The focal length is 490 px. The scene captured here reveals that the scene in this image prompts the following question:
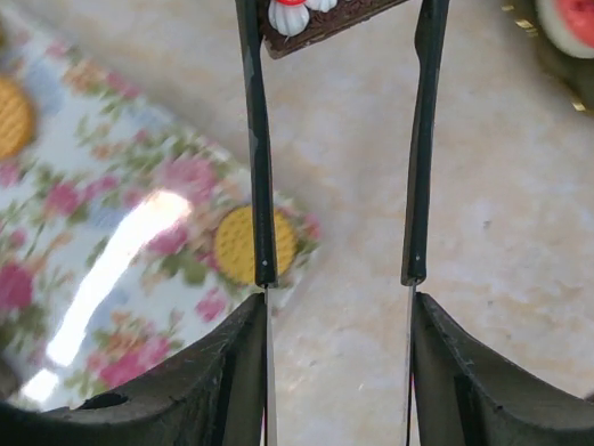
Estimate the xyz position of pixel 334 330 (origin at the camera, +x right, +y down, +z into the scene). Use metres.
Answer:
(0.025, 0.070, 0.320)

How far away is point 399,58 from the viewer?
1.074 feet

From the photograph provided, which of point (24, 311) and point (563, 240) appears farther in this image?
point (563, 240)

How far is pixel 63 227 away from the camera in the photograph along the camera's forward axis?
29.5 centimetres

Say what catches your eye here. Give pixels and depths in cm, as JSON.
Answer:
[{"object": "floral tray", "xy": [43, 242], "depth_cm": 29.3}]

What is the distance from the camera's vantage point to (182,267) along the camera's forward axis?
0.304 meters

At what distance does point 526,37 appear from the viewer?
0.341 meters

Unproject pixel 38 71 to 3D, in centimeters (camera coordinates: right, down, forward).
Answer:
(-14.3, -8.4, 29.4)

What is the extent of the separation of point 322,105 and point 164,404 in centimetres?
27.2

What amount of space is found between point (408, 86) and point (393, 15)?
48 mm

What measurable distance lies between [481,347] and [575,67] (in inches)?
12.00

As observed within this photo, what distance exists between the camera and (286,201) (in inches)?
11.86

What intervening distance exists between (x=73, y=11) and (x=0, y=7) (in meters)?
0.035

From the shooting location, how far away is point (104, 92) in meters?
0.299

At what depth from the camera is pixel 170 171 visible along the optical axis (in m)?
0.304

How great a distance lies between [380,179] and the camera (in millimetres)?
325

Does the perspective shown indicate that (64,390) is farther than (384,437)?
No

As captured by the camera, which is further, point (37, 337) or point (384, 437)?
point (384, 437)
